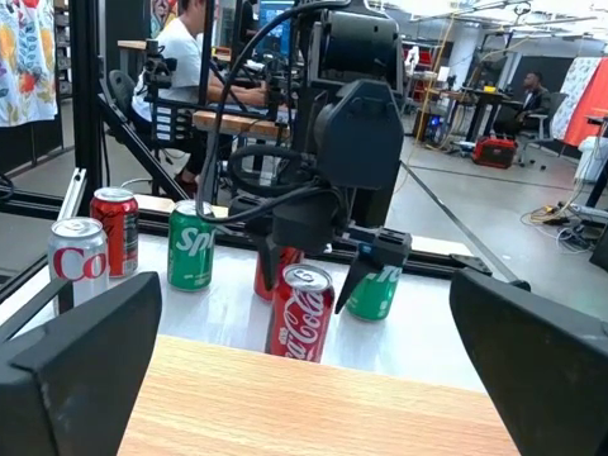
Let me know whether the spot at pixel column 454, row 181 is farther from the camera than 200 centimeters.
yes
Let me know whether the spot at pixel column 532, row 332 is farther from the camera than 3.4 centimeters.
yes
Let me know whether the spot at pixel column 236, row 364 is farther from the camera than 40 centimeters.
no
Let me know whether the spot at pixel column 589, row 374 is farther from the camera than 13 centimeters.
no
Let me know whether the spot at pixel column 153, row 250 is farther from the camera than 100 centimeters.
no
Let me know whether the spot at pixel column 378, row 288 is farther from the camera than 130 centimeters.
no
